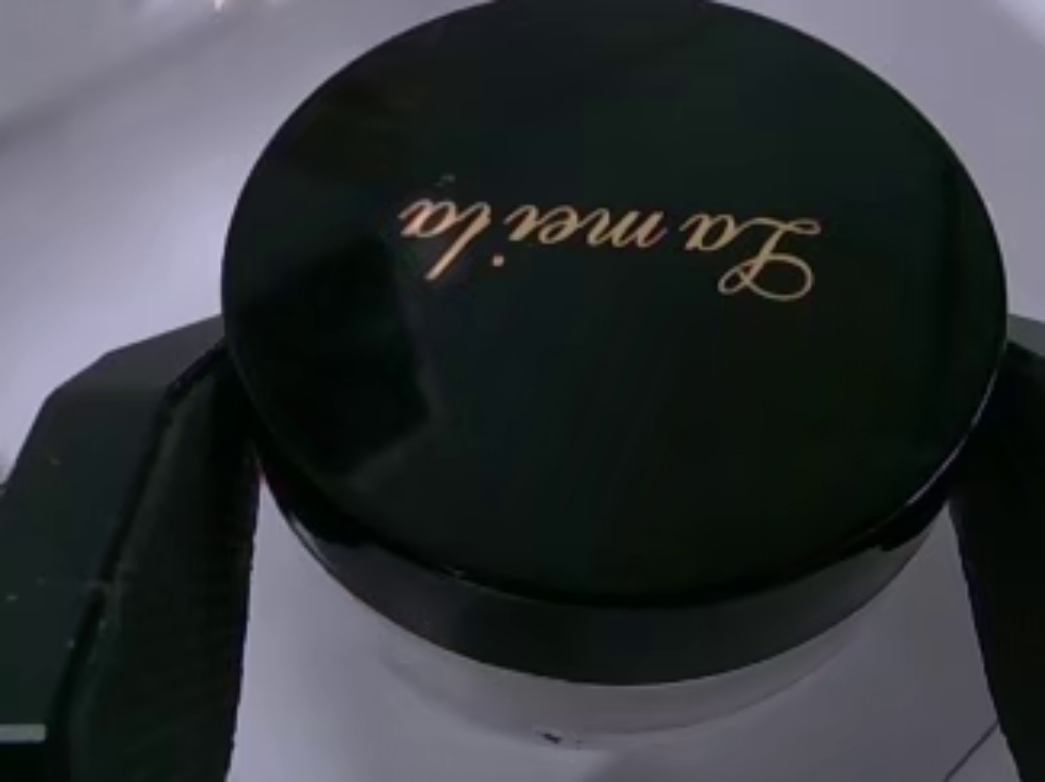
Input: How wide is the black-lidded compact, so I know how far to open the claw? Measure in inches. Number only.
Output: 1.9
Input: Say the depth of the black-lidded compact. Measure in inches. Number only.
Output: 3.2
